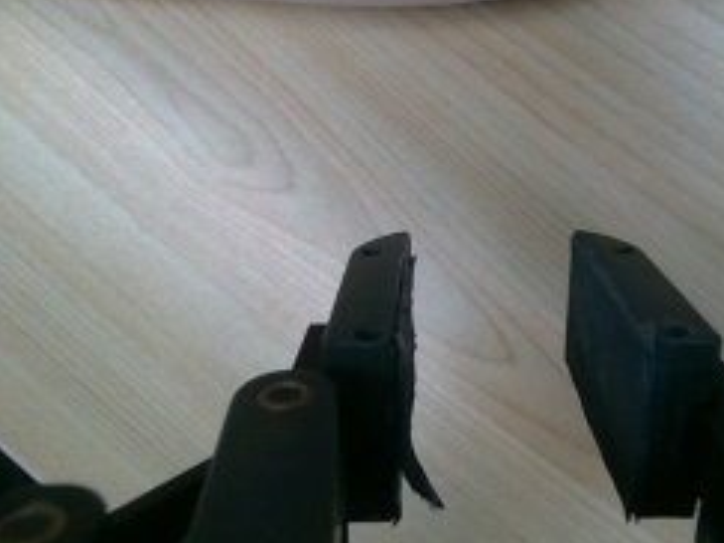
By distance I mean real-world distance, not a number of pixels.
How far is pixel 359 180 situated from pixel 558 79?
5.9cm

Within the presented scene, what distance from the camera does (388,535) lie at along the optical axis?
186 mm

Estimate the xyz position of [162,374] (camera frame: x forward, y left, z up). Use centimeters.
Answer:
(19.6, 5.7, -2.9)

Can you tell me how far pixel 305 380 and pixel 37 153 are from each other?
0.157 metres

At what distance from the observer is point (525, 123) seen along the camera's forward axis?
165mm

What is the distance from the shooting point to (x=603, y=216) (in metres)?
0.163

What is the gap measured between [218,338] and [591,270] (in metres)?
0.126

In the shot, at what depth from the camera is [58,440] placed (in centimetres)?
20.6

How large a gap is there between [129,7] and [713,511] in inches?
7.39

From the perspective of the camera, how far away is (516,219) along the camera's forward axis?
0.551ft

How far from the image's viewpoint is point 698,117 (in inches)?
6.09

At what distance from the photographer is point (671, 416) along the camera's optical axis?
71mm

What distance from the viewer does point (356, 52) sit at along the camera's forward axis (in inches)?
6.83

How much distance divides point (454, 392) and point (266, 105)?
0.308ft

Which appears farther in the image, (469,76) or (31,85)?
(31,85)

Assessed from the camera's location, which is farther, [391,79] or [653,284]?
[391,79]

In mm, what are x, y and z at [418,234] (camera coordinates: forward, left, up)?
(175, -16, 10)

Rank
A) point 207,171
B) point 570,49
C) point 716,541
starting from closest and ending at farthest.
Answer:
point 716,541 < point 570,49 < point 207,171

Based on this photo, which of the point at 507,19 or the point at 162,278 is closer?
the point at 507,19

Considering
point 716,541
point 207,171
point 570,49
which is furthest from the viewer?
point 207,171

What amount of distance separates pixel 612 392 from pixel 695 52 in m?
0.113

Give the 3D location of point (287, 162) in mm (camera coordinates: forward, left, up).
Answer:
(181, 20, 30)

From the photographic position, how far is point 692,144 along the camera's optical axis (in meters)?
0.156
